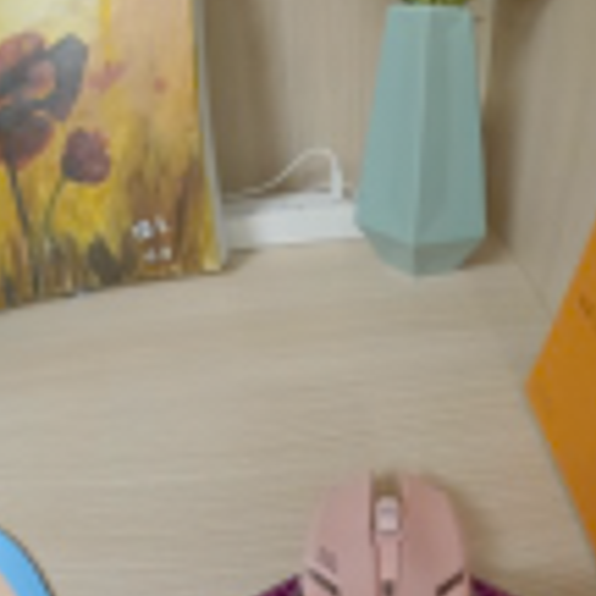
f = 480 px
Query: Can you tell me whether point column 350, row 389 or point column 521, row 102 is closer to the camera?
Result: Point column 350, row 389.
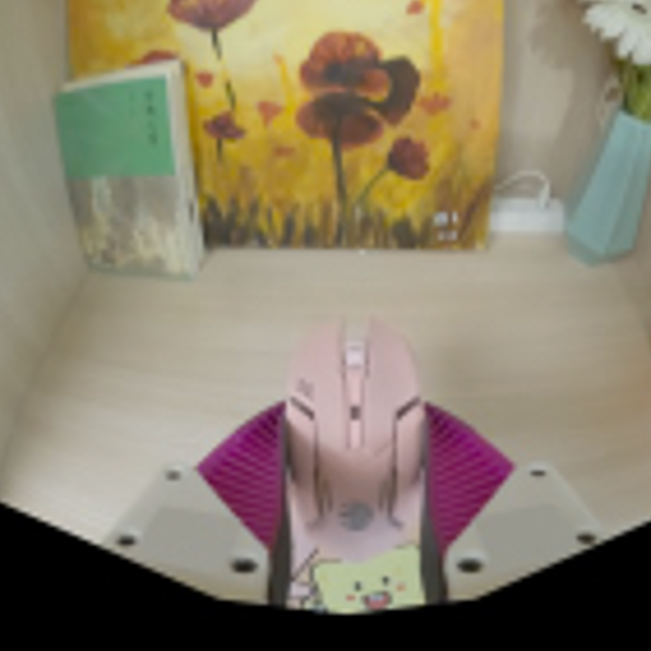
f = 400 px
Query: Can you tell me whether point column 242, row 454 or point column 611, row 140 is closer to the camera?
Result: Point column 242, row 454.
